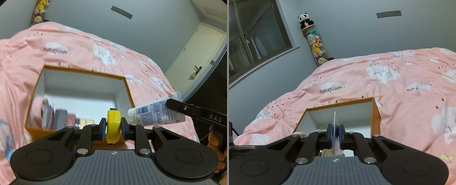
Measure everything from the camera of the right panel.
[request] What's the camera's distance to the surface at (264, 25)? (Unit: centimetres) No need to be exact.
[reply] Looking through the camera, the surface at (264, 25) is about 153 cm away.
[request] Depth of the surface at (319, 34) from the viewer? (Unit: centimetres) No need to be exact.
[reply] The z-distance from the camera to the surface at (319, 34) is 213 cm.
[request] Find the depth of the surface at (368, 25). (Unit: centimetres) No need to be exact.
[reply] In camera coordinates, the surface at (368, 25) has a depth of 174 cm.
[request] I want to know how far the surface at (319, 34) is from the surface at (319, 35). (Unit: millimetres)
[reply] Measured in 3D, the distance from the surface at (319, 34) to the surface at (319, 35) is 24 mm.
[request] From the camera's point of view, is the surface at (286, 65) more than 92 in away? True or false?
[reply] false
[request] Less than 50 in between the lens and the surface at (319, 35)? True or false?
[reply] false
